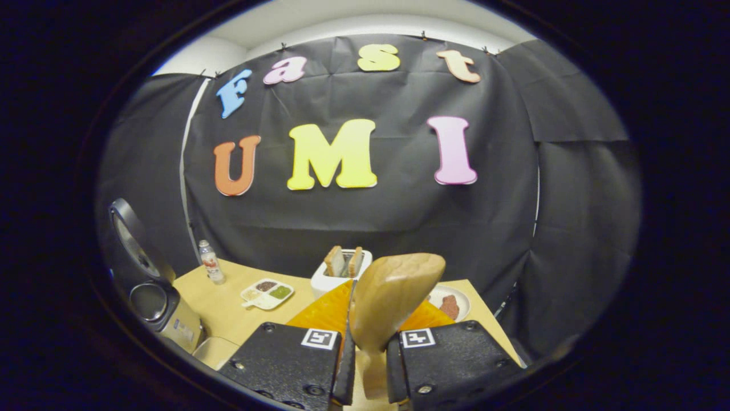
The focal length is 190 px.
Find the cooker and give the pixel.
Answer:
(151, 285)

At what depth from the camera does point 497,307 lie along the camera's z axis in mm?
671

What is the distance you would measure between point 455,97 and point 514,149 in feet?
1.187

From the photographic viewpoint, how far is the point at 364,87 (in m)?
0.638

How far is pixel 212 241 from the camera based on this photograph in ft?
2.336

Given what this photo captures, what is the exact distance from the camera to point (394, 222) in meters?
0.669

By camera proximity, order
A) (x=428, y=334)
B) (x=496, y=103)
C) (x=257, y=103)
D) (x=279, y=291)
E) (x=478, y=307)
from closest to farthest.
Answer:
(x=428, y=334)
(x=478, y=307)
(x=279, y=291)
(x=496, y=103)
(x=257, y=103)

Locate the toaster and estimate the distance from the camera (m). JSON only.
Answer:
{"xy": [340, 271], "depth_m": 0.423}

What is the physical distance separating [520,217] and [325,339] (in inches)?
34.37

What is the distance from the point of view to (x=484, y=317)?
32.5cm

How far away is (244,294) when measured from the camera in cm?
44.1

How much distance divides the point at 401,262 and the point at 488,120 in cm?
84.2

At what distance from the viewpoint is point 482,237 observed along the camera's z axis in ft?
2.093

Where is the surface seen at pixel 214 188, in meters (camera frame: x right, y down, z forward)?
(-0.768, -0.117, 0.676)

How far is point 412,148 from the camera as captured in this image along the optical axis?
645 mm

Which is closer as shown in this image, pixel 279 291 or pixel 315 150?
pixel 279 291

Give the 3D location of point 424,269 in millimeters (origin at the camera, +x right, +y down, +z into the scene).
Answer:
(23, 28, 70)

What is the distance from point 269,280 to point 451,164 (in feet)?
2.732
